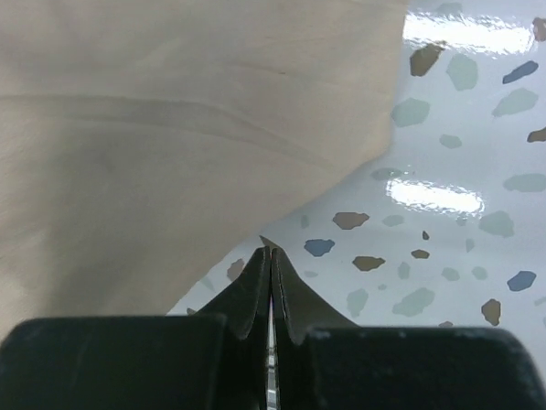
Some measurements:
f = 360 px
the surface at (521, 108) z distance from camera: 18.2 cm
front-most of the surface at (287, 278), the surface at (497, 94): The surface at (287, 278)
the surface at (523, 193) z distance from camera: 19.4 cm
lens-to-surface at (310, 231) distance: 22.5 cm
Euclidean the surface at (382, 131)–the surface at (310, 231): 7.4 cm
the surface at (382, 131) range from camera: 19.2 cm
3D dist the surface at (521, 108) to the surface at (287, 278): 16.0 cm
